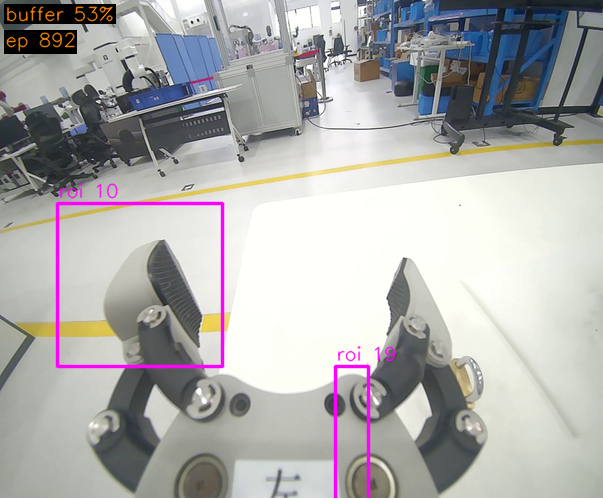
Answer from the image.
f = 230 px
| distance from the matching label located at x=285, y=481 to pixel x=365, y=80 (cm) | 617 |
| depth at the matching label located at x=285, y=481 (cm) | 4 |
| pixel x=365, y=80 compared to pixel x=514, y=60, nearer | pixel x=514, y=60 |
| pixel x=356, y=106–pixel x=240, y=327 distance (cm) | 397 |
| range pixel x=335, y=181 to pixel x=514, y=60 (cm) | 206 |
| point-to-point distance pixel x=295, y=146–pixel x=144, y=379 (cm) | 279 |
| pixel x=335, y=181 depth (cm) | 190 |
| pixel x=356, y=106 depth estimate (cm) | 337 |
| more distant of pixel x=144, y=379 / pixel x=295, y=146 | pixel x=295, y=146 |
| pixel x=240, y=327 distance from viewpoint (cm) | 32 |
